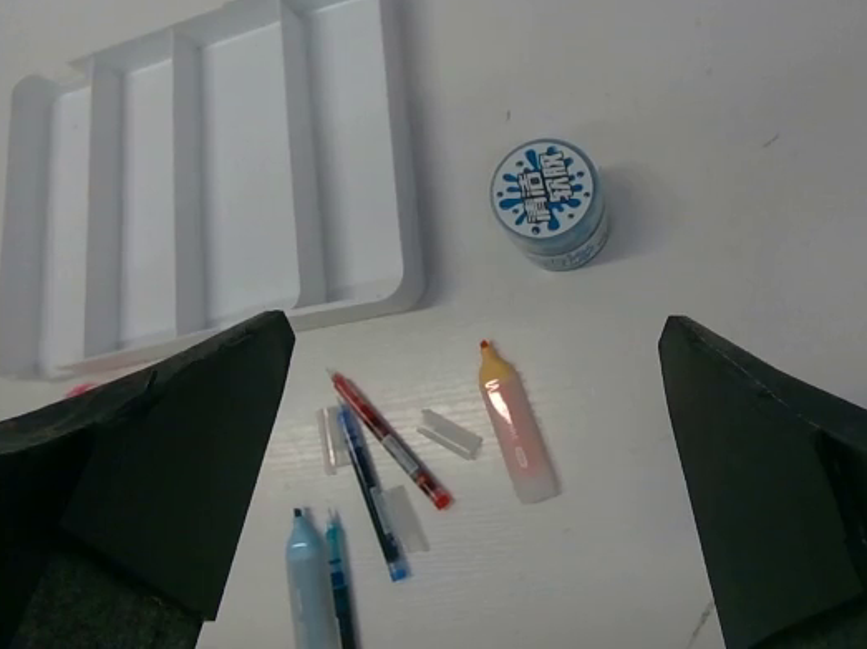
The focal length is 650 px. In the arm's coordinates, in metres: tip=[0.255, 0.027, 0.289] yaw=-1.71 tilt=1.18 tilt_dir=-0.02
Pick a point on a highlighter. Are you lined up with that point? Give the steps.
Highlighter: pixel (532, 474)
Spot straight below the gripper: (610, 403)
Gap right in the image ≈ -0.048 m
Gap up in the image ≈ -0.042 m
Image right, in the arm's axes = (cos(yaw), sin(yaw)) = (cos(-1.71), sin(-1.71)) = (-0.139, -0.990)
Image up, in the arm's axes = (-sin(yaw), cos(yaw)) = (0.990, -0.139)
Move = gap right × image right + gap up × image up = -0.048 × (-0.139, -0.990) + (-0.042) × (0.990, -0.139) = (-0.035, 0.053) m
Goal = tip + move = (0.255, 0.027) + (-0.035, 0.053) = (0.220, 0.080) m
Distance to move = √((-0.035)² + 0.053²) = 0.064 m
Lined up (within 0.02 m)? 0.064 ≥ 0.02, so no
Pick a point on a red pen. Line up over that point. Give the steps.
Red pen: pixel (370, 416)
Spot straight below the gripper: (610, 403)
Gap right in the image ≈ -0.158 m
Gap up in the image ≈ -0.007 m
Image right, in the arm's axes = (cos(yaw), sin(yaw)) = (cos(-1.71), sin(-1.71)) = (-0.139, -0.990)
Image up, in the arm's axes = (-sin(yaw), cos(yaw)) = (0.990, -0.139)
Move = gap right × image right + gap up × image up = -0.158 × (-0.139, -0.990) + (-0.007) × (0.990, -0.139) = (0.015, 0.157) m
Goal = tip + move = (0.255, 0.027) + (0.015, 0.157) = (0.270, 0.184) m
Distance to move = √(0.015² + 0.157²) = 0.158 m
Lined up to begin with (within 0.02 m)? 0.158 ≥ 0.02, so no
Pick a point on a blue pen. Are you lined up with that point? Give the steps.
Blue pen: pixel (358, 454)
Spot straight below the gripper: (610, 403)
Gap right in the image ≈ -0.165 m
Gap up in the image ≈ -0.031 m
Image right, in the arm's axes = (cos(yaw), sin(yaw)) = (cos(-1.71), sin(-1.71)) = (-0.139, -0.990)
Image up, in the arm's axes = (-sin(yaw), cos(yaw)) = (0.990, -0.139)
Move = gap right × image right + gap up × image up = -0.165 × (-0.139, -0.990) + (-0.031) × (0.990, -0.139) = (-0.008, 0.168) m
Goal = tip + move = (0.255, 0.027) + (-0.008, 0.168) = (0.247, 0.195) m
Distance to move = √((-0.008)² + 0.168²) = 0.168 m
Lined up (within 0.02 m)? 0.168 ≥ 0.02, so no
